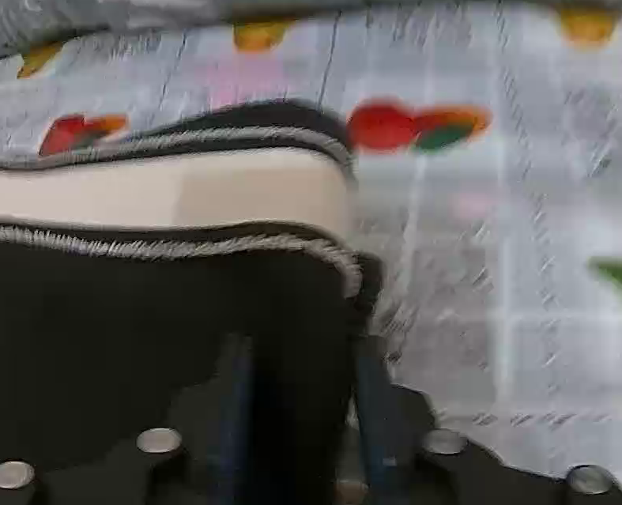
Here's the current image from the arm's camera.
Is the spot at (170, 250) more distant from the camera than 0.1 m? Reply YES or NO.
YES.
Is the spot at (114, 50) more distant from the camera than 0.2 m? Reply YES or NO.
YES.
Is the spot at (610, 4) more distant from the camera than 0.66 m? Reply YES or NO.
NO.
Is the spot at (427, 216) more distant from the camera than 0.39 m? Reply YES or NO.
NO.
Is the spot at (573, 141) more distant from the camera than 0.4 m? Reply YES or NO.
NO.
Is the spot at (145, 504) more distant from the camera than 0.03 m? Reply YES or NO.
YES.
